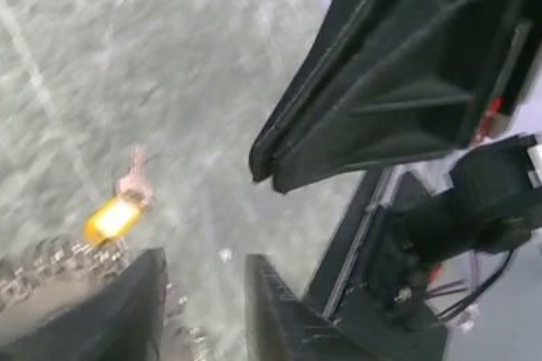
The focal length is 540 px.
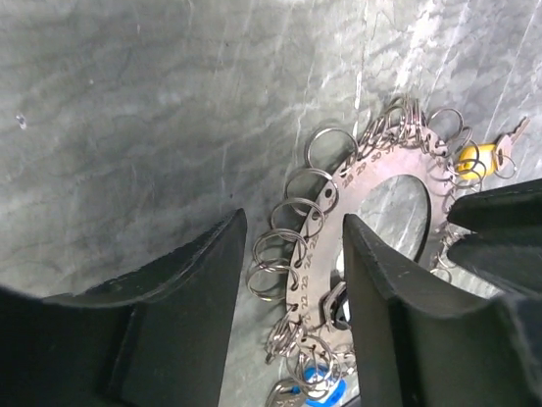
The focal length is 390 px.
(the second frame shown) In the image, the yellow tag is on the right.
